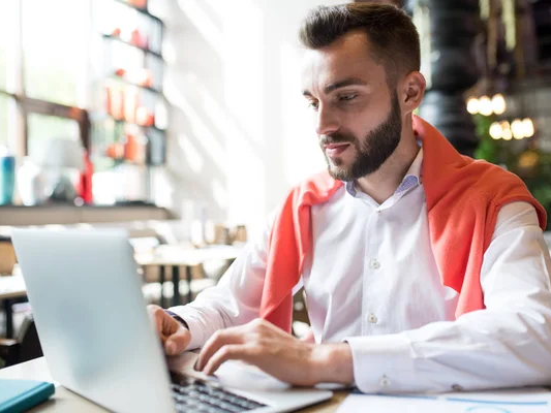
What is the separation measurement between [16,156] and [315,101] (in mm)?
4806

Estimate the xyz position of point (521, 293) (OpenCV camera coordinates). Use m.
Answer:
(0.38, 0.14, 0.90)

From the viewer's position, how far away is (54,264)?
733 millimetres

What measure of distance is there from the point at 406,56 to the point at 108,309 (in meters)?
0.87

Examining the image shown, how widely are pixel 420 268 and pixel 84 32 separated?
5779 mm

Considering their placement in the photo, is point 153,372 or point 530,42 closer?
point 153,372

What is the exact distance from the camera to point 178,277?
396 cm

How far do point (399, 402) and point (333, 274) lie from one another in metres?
0.52

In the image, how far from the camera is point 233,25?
719cm

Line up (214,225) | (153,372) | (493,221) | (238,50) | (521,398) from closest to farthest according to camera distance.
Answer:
(153,372)
(521,398)
(493,221)
(214,225)
(238,50)

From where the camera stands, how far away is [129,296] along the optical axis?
0.60m

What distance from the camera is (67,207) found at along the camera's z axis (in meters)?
5.53

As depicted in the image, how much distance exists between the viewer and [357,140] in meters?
1.18

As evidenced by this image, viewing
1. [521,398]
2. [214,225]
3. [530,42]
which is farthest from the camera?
[530,42]

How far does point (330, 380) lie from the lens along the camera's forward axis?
784 millimetres

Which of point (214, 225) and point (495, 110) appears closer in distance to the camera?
point (214, 225)

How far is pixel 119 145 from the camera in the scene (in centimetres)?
642

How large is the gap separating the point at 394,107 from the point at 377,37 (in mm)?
148

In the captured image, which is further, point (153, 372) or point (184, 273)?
point (184, 273)

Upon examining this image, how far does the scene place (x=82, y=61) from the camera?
6.09 metres

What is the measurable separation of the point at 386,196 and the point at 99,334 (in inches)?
30.2

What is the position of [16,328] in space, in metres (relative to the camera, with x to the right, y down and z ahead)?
(-1.71, 0.81, 3.83)

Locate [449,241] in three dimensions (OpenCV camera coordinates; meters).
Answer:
(0.32, 0.06, 1.07)
